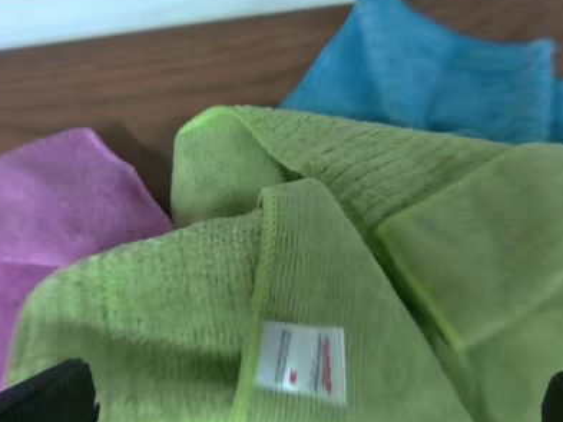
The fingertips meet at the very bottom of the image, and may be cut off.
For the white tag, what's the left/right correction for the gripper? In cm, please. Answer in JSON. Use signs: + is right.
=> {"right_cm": -0.5}
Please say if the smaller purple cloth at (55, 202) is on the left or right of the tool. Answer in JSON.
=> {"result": "left"}
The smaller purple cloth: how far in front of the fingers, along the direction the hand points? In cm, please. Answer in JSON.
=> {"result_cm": 12.0}
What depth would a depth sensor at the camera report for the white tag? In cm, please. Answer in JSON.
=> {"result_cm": 15.0}
